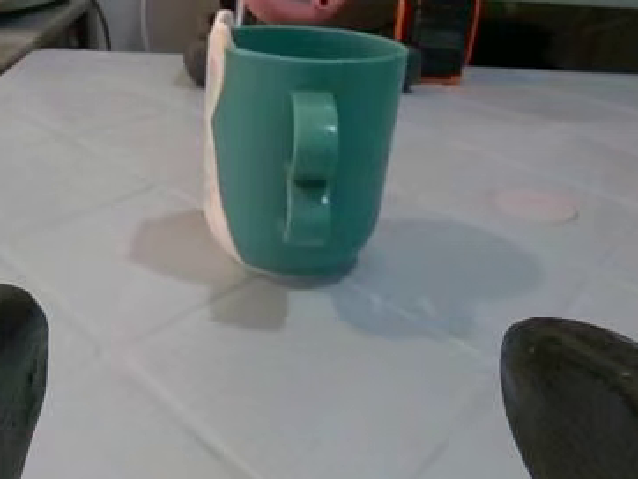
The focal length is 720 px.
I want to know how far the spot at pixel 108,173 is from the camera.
0.406m

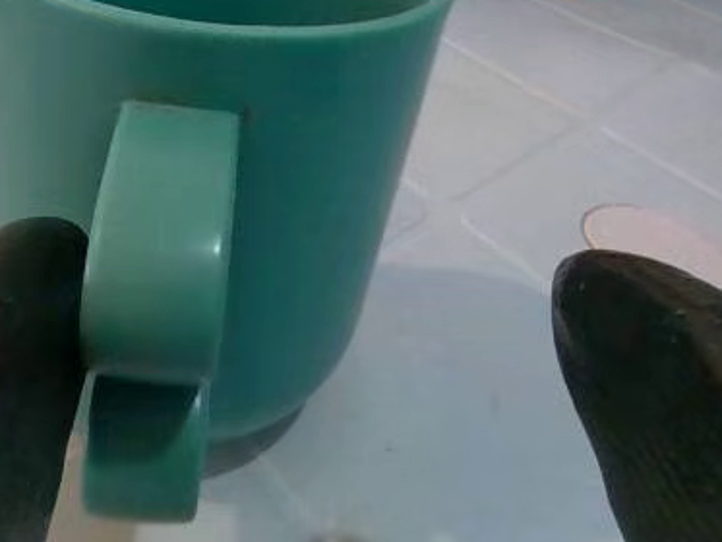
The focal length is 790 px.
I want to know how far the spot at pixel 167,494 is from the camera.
0.091m

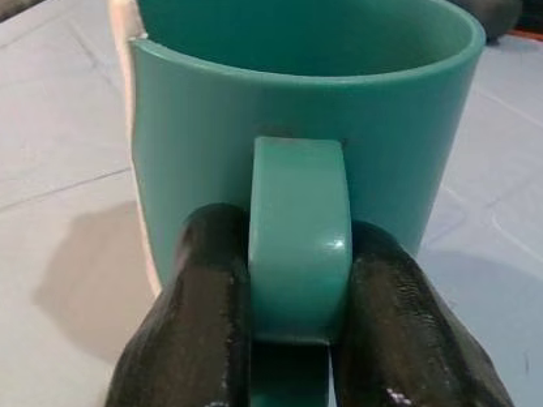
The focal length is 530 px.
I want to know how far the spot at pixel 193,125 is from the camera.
0.095m

